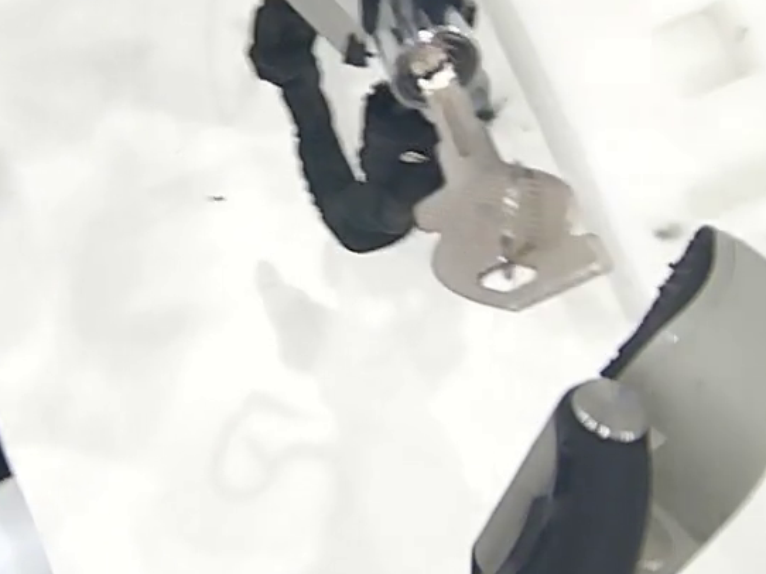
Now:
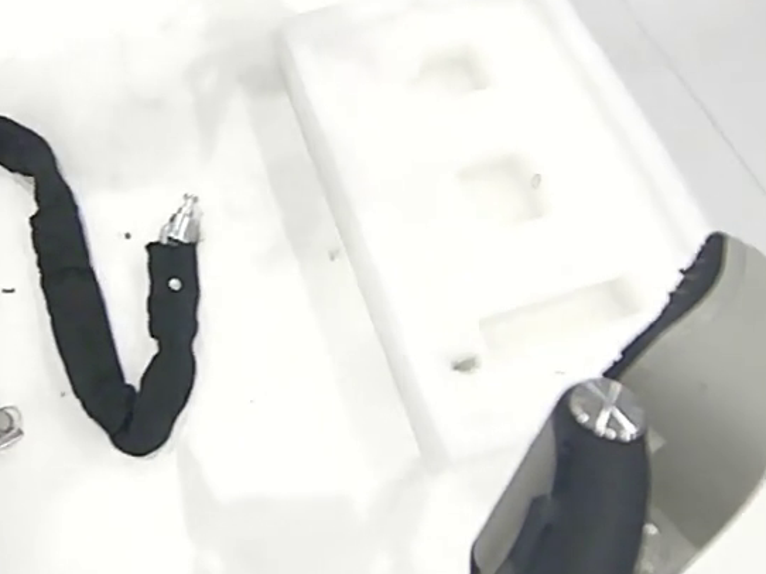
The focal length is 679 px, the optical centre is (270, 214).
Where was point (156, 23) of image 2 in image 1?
out of view
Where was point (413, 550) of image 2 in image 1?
hidden
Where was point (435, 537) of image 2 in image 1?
hidden
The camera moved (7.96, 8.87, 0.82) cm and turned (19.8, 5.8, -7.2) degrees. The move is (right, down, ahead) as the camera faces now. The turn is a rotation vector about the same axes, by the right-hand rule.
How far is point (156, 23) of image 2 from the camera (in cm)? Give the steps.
Same point in image 1: out of view, so can't triangulate
Depth by eye ≈ 51.6 cm
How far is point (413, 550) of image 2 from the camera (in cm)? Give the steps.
Same point in image 1: hidden, so can't triangulate
Depth by eye ≈ 36.8 cm
